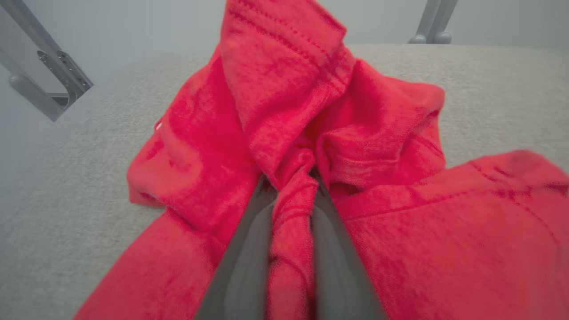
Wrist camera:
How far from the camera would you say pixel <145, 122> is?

0.18 meters

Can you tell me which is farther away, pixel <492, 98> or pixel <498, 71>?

pixel <498, 71>

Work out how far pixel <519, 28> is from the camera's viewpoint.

0.46 meters

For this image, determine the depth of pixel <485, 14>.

0.45 meters

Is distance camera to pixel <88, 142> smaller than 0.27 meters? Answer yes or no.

yes

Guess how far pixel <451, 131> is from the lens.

0.15 meters

